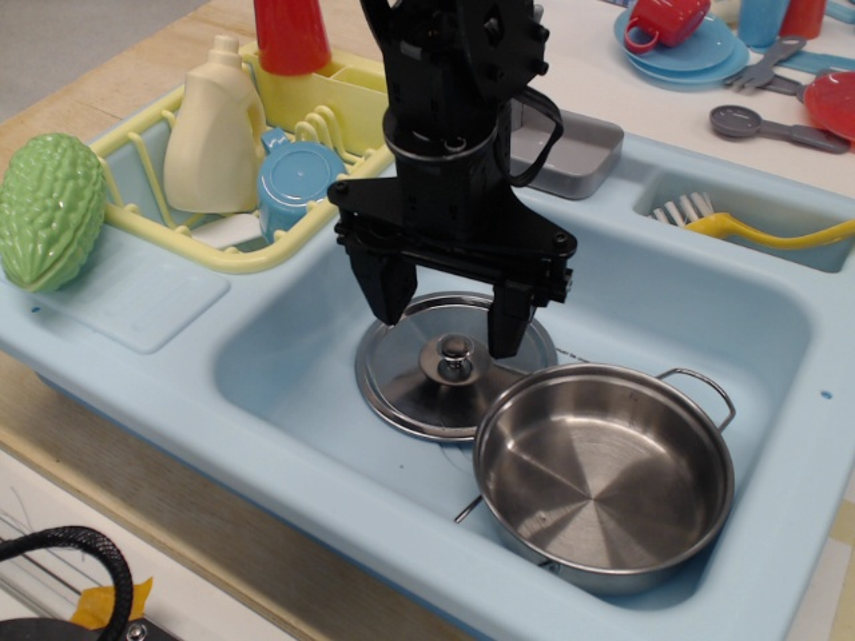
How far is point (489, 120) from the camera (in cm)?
27.4
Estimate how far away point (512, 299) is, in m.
0.311
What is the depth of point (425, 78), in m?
0.251
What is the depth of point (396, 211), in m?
0.315
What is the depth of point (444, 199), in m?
0.290
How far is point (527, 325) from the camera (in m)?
0.323
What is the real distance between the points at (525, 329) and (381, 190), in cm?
8.0
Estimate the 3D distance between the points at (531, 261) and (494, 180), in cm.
3.4
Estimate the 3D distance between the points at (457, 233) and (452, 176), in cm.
2.7
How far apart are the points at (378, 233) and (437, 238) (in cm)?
3.7
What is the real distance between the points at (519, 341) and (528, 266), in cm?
3.9
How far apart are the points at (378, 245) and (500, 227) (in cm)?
5.3
